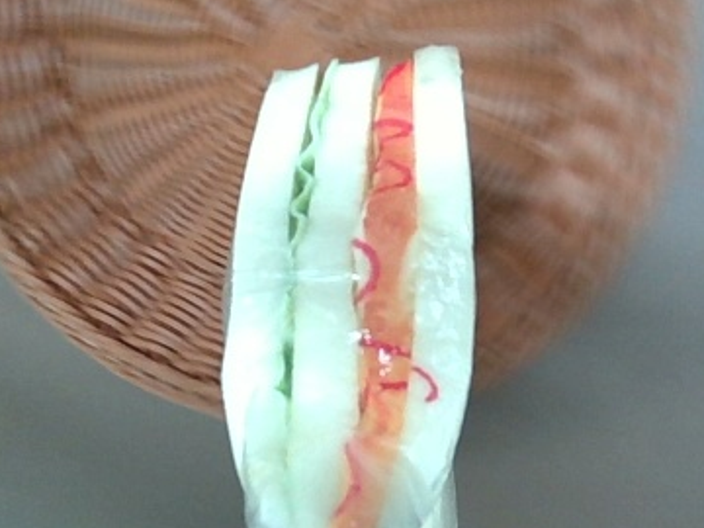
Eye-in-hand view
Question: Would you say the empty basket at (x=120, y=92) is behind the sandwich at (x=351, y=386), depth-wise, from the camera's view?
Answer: Yes

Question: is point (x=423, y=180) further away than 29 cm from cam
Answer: No

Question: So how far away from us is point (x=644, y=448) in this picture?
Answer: 33.3 cm

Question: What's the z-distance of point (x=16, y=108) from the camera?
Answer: 33.2 cm

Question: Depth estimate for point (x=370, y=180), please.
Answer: 16.1 cm

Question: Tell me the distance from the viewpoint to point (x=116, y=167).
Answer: 34.8 cm

